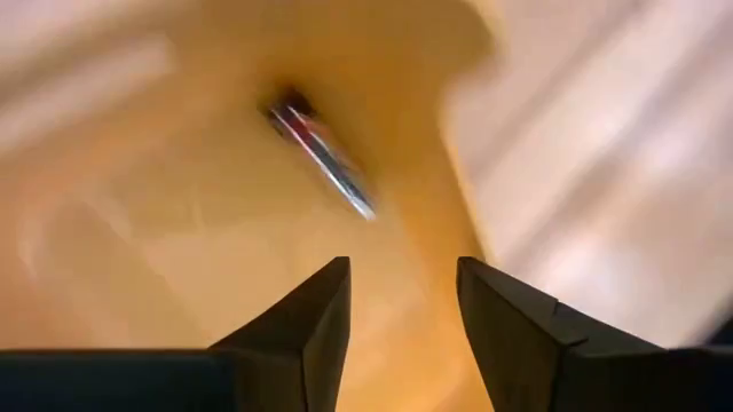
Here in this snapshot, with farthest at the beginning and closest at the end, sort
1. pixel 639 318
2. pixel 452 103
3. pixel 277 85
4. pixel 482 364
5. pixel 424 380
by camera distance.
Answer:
pixel 639 318
pixel 424 380
pixel 452 103
pixel 277 85
pixel 482 364

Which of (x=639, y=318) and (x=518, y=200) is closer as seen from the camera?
(x=518, y=200)

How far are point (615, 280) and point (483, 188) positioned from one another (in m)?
0.128

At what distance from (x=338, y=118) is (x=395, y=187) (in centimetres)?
3.7

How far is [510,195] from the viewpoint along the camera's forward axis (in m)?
0.176

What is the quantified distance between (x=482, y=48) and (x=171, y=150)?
0.121m

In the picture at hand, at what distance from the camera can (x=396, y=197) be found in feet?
0.511

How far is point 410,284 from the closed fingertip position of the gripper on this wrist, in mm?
66

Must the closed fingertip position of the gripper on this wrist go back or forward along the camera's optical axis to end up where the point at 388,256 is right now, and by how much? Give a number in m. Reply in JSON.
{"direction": "forward", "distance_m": 0.055}

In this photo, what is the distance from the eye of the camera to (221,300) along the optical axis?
14.7cm

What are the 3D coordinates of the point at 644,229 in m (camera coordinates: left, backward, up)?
(-0.163, -0.217, -0.012)

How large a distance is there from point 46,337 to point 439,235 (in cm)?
15.6

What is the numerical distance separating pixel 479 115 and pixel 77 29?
0.459 ft

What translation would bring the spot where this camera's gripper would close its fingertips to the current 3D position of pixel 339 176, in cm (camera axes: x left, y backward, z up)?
(2.2, -3.3, 3.2)

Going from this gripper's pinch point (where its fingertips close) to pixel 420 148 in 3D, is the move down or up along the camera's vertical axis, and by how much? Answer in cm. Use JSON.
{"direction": "up", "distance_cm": 4.4}

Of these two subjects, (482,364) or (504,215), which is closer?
(482,364)

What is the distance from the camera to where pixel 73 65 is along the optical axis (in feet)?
0.354

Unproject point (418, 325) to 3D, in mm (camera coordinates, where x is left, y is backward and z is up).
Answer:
(-24, -184, -57)

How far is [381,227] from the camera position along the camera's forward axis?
15.8cm

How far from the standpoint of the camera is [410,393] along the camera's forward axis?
199 mm

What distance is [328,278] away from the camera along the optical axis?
0.089m

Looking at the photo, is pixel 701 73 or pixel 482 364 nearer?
pixel 482 364

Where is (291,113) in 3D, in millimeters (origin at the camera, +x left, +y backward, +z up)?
(27, -129, 34)

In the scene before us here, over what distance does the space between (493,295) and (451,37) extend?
0.334 feet

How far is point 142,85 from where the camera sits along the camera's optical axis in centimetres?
11.5

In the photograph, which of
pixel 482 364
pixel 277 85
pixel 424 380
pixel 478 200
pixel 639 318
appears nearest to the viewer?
pixel 482 364

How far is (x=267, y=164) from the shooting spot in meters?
0.134
